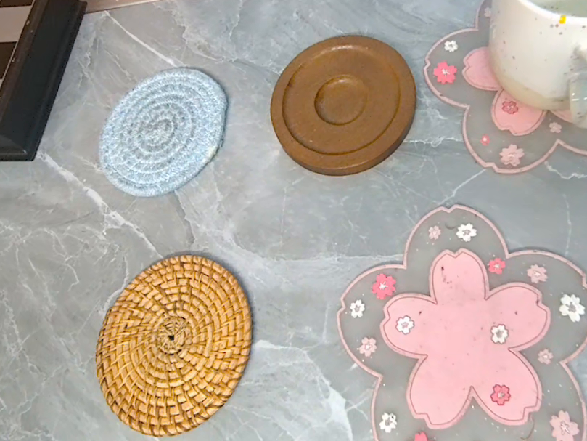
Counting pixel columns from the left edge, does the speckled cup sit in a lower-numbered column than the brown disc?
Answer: no
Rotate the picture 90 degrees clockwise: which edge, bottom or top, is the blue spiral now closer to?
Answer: top
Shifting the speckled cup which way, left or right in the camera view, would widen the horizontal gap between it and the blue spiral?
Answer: right
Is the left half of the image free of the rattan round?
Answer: no
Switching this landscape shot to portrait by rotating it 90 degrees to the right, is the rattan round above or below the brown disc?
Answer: above
